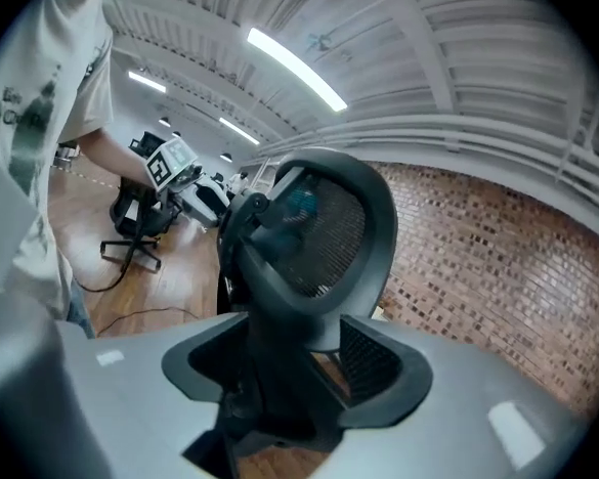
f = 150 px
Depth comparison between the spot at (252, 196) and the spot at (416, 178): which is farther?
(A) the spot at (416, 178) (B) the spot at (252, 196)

A

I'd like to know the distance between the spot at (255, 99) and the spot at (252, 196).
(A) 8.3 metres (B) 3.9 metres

B

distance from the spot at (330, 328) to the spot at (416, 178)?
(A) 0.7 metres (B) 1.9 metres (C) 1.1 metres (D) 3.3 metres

B

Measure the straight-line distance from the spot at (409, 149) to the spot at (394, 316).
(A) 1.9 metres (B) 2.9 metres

A

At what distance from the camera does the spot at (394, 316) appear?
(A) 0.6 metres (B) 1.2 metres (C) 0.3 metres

B

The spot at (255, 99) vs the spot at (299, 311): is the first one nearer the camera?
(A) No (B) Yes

A

